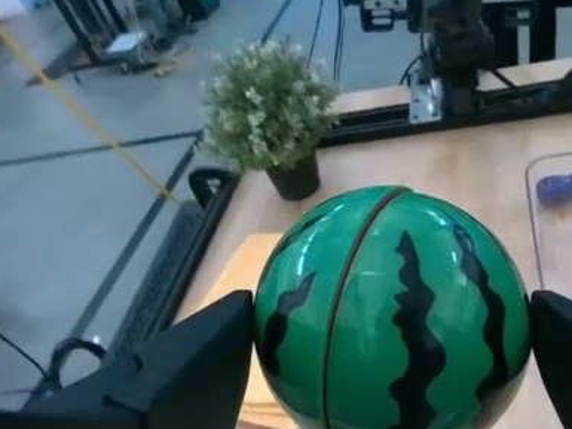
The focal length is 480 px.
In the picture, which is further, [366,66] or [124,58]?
[124,58]

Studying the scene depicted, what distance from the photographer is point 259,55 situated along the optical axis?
0.587 m

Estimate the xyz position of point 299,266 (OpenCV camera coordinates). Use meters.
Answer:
(0.003, 0.010, 0.096)

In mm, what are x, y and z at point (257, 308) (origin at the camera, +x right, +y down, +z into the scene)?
(-6, 20, 102)

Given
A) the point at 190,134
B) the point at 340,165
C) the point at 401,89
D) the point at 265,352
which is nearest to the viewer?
the point at 265,352

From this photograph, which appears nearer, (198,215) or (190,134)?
(198,215)

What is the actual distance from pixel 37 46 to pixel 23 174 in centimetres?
227.7

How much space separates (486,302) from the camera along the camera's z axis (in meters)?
0.086

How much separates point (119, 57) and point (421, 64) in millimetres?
3586

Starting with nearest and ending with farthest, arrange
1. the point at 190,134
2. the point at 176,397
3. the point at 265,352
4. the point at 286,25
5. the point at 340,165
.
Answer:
the point at 176,397 → the point at 265,352 → the point at 340,165 → the point at 190,134 → the point at 286,25

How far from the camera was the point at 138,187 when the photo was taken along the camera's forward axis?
101.35 inches

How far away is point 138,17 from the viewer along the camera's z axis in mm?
3978

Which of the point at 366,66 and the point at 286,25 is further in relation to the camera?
the point at 286,25

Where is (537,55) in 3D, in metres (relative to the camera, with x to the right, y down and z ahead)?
(0.520, -0.331, 0.943)

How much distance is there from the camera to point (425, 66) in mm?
732

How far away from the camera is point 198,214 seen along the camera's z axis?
0.758 metres

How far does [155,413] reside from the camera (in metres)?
0.065

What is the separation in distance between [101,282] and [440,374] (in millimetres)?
2132

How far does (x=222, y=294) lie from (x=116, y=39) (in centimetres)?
405.0

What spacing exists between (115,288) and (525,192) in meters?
1.767

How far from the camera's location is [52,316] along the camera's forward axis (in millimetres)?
1993

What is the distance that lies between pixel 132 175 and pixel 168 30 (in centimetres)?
195.5

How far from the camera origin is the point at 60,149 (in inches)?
127.68
